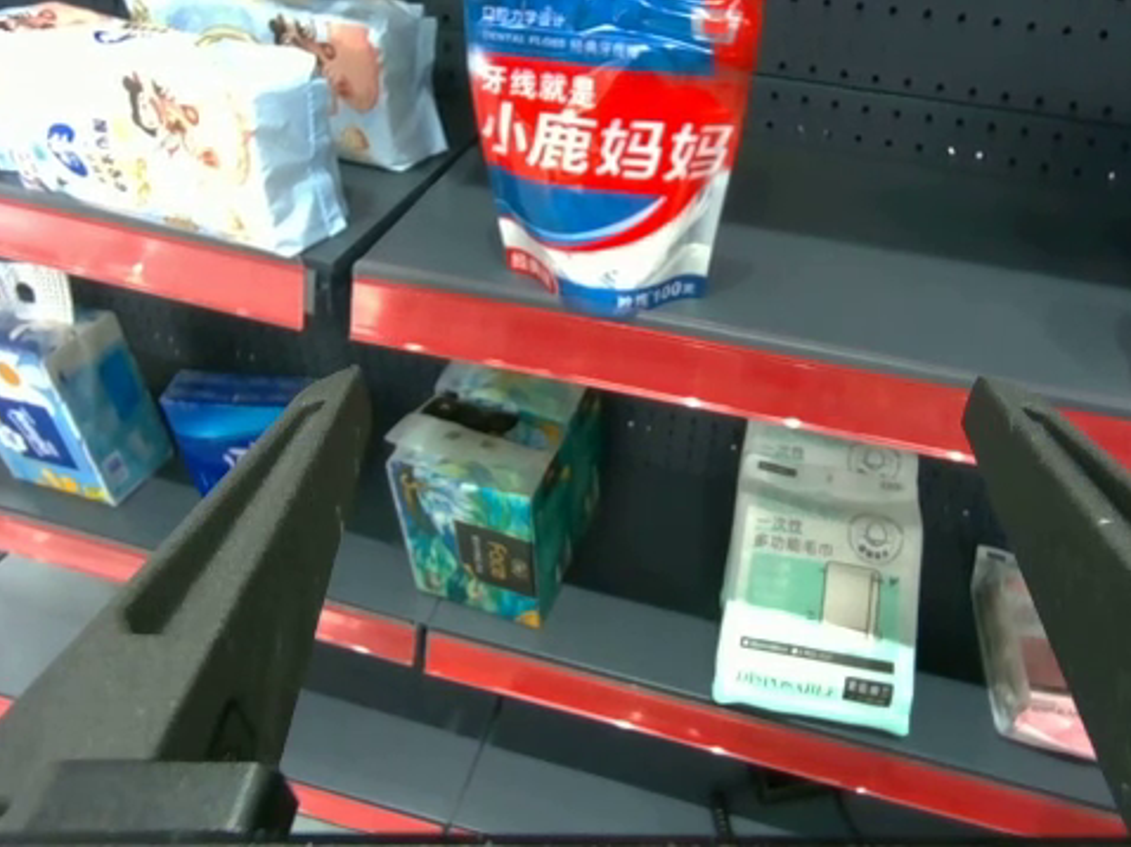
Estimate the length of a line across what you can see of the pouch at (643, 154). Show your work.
True size ≈ 13.4 cm
Edge pixels: (483, 154), (737, 154)
Size in the image = 737 - 483 = 254 px
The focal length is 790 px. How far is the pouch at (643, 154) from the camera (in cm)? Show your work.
Distance = focal length * true size / size in the image = 790 * 13.4 / 254 = 41.7 cm
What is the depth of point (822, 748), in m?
0.668
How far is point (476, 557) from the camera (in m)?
0.679
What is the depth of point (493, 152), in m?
0.418
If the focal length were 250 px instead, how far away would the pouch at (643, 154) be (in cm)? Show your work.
Distance = focal length * true size / size in the image = 250 * 13.4 / 254 = 13.2 cm
